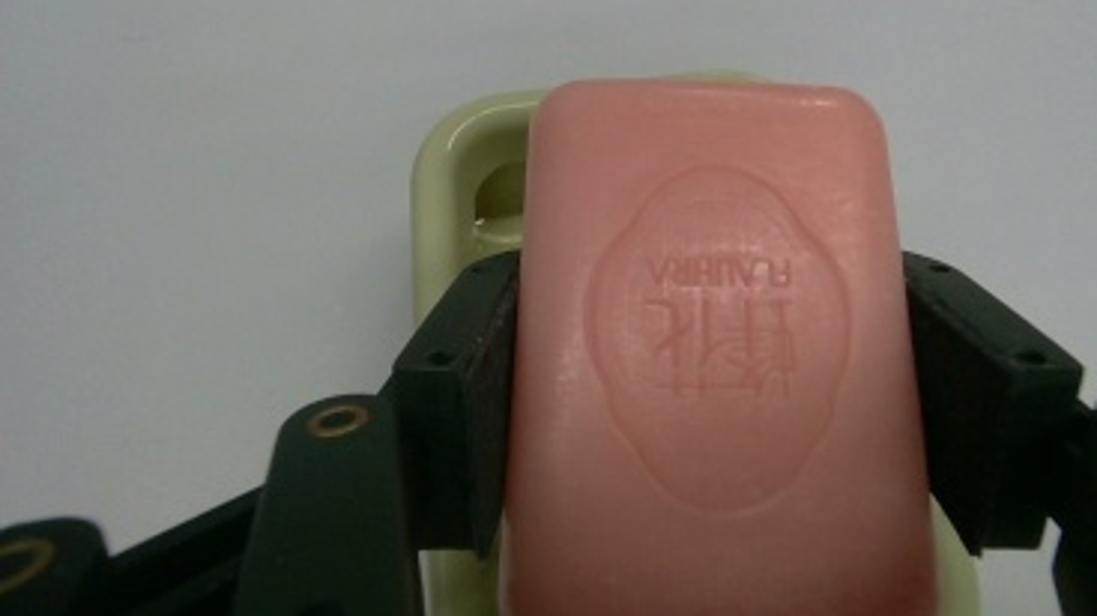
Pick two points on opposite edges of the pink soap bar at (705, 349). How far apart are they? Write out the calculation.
Actual span ≈ 4.8 cm
Opposite edges: (518, 349), (910, 349)
Apparent span = 910 − 518 = 392 px
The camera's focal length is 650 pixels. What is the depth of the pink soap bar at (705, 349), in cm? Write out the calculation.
Distance from the camera = focal length × actual span / apparent span = 650 × 4.8 / 392 = 8.0 cm
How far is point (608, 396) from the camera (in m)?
0.075
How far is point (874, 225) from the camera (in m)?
0.083
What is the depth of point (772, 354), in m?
0.077
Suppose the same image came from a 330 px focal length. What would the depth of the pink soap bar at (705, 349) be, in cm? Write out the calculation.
Distance from the camera = focal length × actual span / apparent span = 330 × 4.8 / 392 = 4.0 cm
